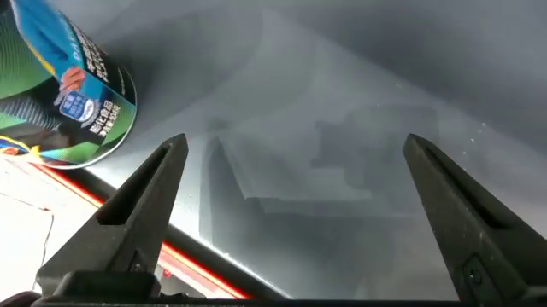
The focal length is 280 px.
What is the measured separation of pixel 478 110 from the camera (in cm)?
16.5

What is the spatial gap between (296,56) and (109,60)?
4.00 inches

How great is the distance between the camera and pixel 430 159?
0.347ft

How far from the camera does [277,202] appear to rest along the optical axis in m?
0.149

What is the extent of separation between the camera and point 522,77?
0.170 meters

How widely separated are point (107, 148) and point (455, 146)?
19.1 cm

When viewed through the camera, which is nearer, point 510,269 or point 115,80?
point 510,269

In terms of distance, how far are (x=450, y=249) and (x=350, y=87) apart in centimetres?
10.3

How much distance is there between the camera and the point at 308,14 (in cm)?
17.7

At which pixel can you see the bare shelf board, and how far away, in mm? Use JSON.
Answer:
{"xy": [359, 94], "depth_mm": 165}

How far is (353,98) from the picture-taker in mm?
164

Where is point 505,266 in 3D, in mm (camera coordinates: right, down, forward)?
(54, 27, 67)

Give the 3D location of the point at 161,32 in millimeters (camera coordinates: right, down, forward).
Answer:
(-69, -74, 172)

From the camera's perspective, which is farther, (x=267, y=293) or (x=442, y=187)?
(x=267, y=293)

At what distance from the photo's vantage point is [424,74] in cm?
16.9

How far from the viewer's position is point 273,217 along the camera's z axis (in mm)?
147

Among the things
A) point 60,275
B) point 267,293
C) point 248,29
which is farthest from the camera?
point 248,29

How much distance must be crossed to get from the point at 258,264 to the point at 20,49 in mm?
128
